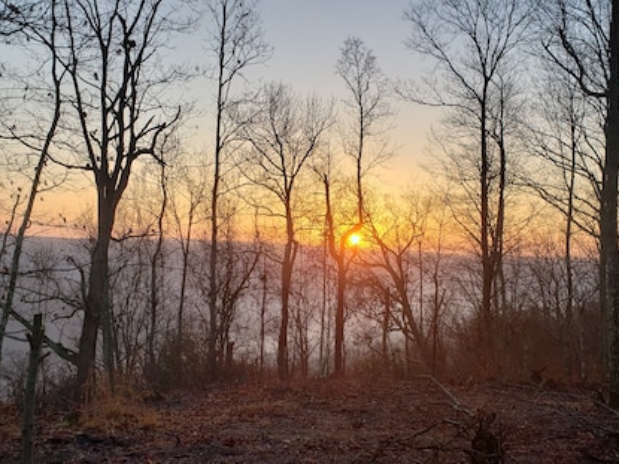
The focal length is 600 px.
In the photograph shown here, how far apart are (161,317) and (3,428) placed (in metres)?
22.0

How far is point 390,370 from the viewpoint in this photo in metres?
19.3

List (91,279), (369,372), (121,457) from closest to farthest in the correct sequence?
(121,457), (91,279), (369,372)

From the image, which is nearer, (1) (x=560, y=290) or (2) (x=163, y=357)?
(2) (x=163, y=357)

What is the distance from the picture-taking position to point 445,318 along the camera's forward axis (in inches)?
1133

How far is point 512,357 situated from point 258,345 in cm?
1286

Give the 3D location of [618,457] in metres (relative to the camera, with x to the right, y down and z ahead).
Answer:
(3.30, 2.41, 6.34)

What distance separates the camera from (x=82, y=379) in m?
12.1

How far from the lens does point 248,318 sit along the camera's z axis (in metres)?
31.4

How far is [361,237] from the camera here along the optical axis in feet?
71.5

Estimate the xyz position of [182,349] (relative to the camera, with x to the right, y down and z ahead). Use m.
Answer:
(-4.27, 3.97, 20.24)

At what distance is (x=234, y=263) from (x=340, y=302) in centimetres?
456

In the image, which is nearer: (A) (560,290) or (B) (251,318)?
(A) (560,290)

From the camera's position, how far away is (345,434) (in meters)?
8.27

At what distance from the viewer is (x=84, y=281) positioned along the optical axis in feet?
37.9

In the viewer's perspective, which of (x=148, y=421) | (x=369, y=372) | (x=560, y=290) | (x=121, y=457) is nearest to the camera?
(x=121, y=457)

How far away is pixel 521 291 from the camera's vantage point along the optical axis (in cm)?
2744

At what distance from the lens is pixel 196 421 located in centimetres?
951

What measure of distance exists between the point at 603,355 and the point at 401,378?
8870mm

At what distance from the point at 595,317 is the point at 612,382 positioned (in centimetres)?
1817

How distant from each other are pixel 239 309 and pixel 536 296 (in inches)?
547

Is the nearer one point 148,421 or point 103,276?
point 148,421

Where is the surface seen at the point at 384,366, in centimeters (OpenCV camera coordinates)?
(266, 479, 2130)
